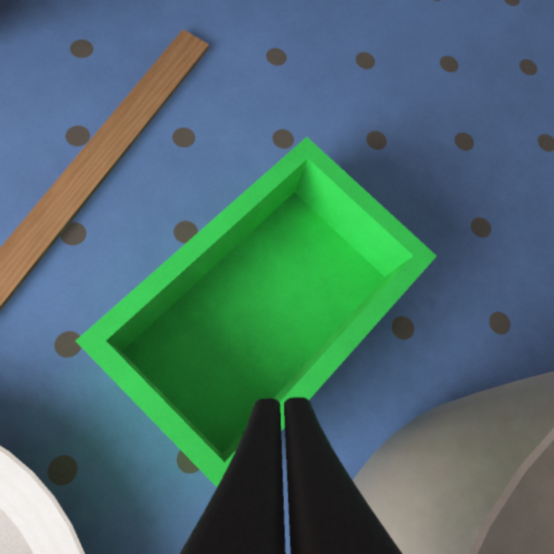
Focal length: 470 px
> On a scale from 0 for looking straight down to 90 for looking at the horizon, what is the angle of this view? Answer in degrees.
around 18°
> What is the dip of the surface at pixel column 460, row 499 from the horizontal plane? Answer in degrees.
around 88°
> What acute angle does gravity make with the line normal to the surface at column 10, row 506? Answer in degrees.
around 38°
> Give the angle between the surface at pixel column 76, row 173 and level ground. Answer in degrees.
around 0°
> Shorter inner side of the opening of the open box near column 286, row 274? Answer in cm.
around 6.1 cm
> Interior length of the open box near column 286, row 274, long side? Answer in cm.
around 11.1 cm
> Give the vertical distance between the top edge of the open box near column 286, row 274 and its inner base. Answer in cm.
around 3.3 cm
